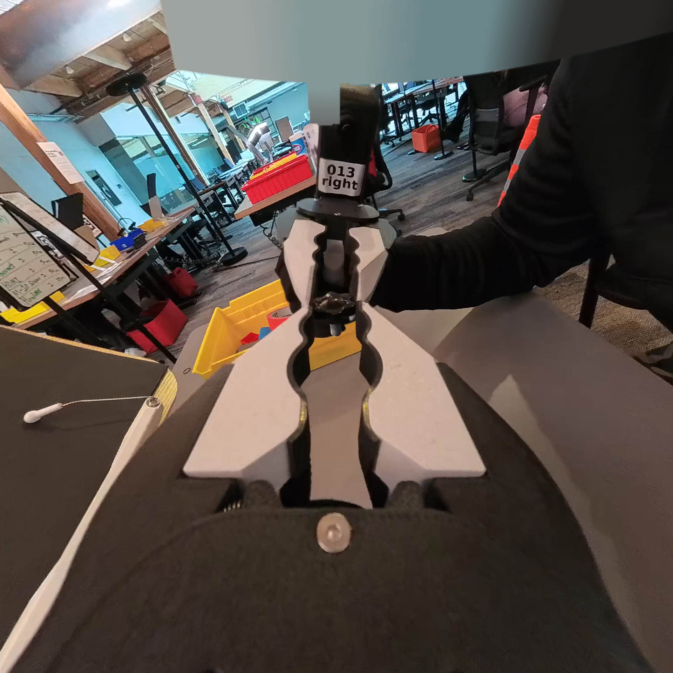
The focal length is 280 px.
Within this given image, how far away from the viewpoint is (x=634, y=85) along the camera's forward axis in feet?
0.713

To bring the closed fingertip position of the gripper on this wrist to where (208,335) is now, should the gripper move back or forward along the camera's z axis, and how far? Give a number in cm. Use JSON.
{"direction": "forward", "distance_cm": 38.2}

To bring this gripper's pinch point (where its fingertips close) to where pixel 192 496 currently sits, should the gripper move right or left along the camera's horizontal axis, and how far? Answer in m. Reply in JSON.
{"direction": "left", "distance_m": 0.030}

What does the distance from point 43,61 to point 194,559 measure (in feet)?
16.972

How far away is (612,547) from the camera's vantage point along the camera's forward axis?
22.2cm

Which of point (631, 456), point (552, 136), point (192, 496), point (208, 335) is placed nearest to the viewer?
point (192, 496)

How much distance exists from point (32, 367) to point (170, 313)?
8.569 feet

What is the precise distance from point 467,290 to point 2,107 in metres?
5.010

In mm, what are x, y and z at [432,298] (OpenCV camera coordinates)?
(127, -50, 375)

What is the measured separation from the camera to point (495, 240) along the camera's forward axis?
0.369 metres

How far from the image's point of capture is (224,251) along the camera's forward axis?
4.231 meters

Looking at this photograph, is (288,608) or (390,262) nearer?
(288,608)

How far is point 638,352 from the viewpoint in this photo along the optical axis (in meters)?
1.047

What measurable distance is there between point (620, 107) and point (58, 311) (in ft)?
4.950

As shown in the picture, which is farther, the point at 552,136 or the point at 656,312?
the point at 552,136

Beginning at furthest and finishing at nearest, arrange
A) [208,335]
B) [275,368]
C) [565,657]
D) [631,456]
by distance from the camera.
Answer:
[208,335]
[631,456]
[275,368]
[565,657]

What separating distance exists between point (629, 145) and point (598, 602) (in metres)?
0.338

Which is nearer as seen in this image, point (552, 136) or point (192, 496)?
point (192, 496)

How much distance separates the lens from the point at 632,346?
1.067 meters

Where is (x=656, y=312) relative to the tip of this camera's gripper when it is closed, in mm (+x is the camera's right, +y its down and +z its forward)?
(294, -7, 107)

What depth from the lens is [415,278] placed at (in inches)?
13.87

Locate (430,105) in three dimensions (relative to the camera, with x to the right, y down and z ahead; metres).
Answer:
(1.527, -3.764, 4.598)

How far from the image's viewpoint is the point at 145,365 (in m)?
0.335

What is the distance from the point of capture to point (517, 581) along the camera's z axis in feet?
0.143

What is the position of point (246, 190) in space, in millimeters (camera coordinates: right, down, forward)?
(-521, -842, 1629)

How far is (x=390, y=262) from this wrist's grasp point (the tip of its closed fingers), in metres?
0.213

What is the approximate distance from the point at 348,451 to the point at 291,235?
281 mm
